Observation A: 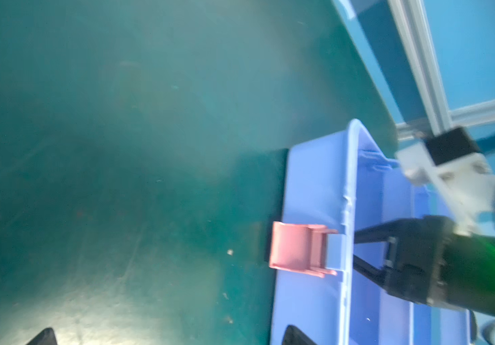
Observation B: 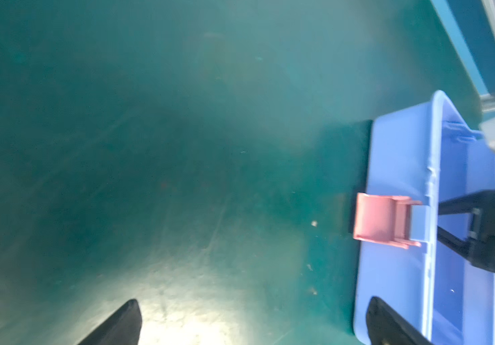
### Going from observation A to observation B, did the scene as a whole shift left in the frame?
No

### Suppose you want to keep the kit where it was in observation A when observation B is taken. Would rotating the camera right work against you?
No

